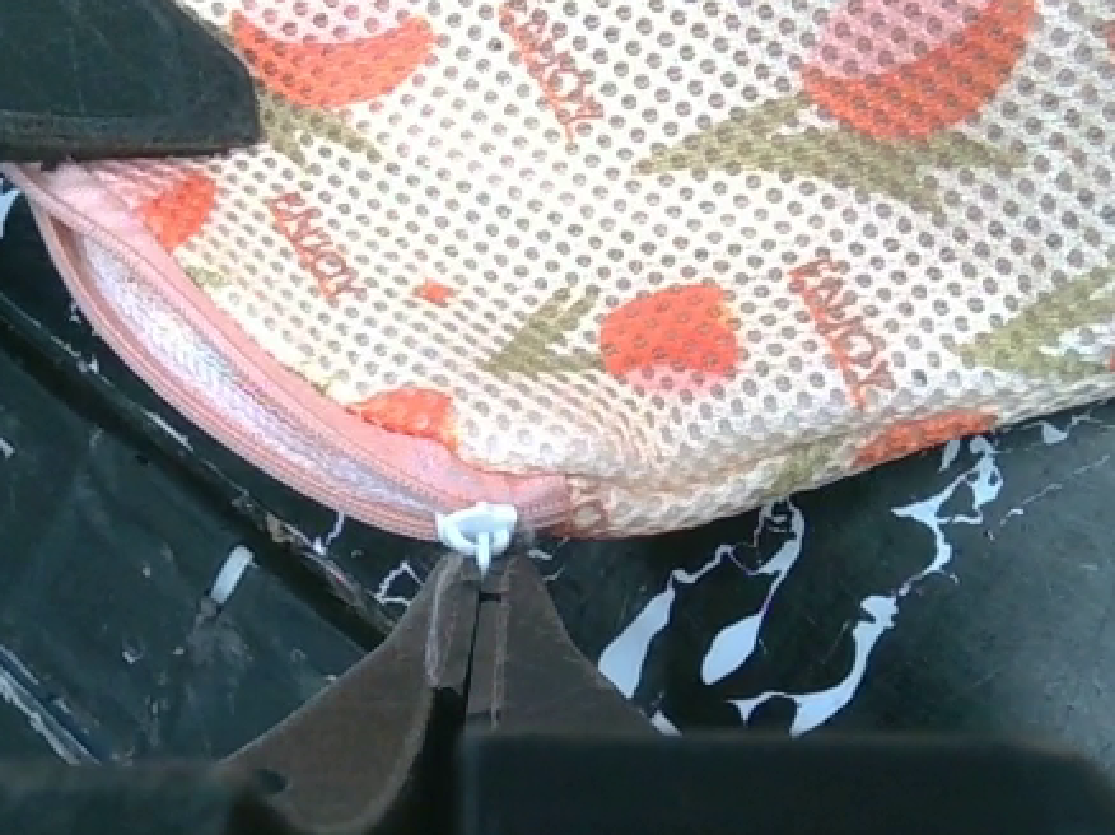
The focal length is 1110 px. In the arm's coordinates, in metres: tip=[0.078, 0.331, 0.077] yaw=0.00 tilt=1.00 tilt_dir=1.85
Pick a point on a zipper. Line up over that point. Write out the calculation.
Zipper: pixel (408, 479)
Spot straight below the gripper: (630, 565)
Offset right in the image ~ -0.009 m
Offset up in the image ~ 0.014 m
Image right, in the arm's axes = (cos(yaw), sin(yaw)) = (cos(0.00), sin(0.00)) = (1.000, 0.000)
Image up, in the arm's axes = (-sin(yaw), cos(yaw)) = (0.000, 1.000)
Move = offset right * image right + offset up * image up = -0.009 * (1.000, 0.000) + 0.014 * (0.000, 1.000) = (-0.009, 0.014) m
Goal = tip + move = (0.078, 0.331) + (-0.009, 0.014) = (0.069, 0.345) m
Length of the move = sqrt((-0.009)**2 + 0.014**2) = 0.017 m
Lined up to begin with (within 0.02 m)? 0.017 < 0.02, so yes
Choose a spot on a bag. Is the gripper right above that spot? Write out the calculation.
Bag: pixel (828, 146)
Spot straight below the gripper: (630, 565)
Offset right in the image ~ 0.045 m
Offset up in the image ~ 0.059 m
Image right, in the arm's axes = (cos(yaw), sin(yaw)) = (cos(0.00), sin(0.00)) = (1.000, 0.000)
Image up, in the arm's axes = (-sin(yaw), cos(yaw)) = (0.000, 1.000)
Move = offset right * image right + offset up * image up = 0.045 * (1.000, 0.000) + 0.059 * (0.000, 1.000) = (0.045, 0.059) m
Goal = tip + move = (0.078, 0.331) + (0.045, 0.059) = (0.123, 0.390) m
Length of the move = sqrt(0.045**2 + 0.059**2) = 0.074 m
Lined up (within 0.02 m)? 0.074 >= 0.02, so no
